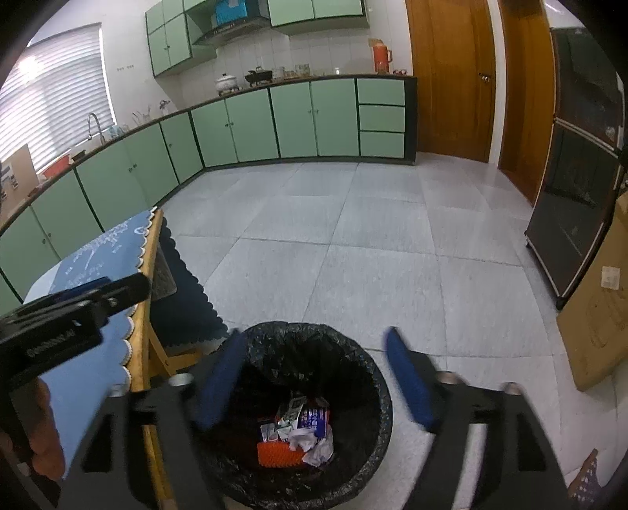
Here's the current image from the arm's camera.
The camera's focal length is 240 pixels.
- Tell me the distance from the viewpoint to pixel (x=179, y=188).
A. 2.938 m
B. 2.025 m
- B. 2.025 m
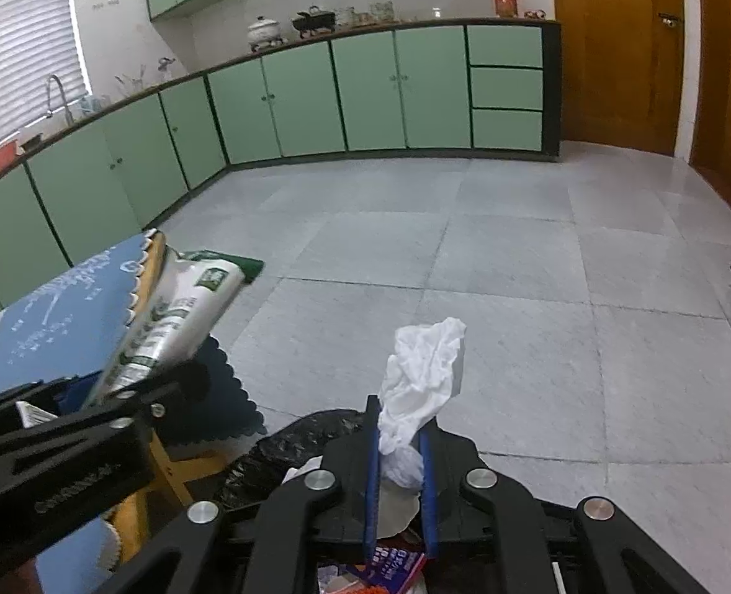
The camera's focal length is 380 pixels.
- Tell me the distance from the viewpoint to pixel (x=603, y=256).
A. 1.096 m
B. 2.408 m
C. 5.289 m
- A. 1.096 m
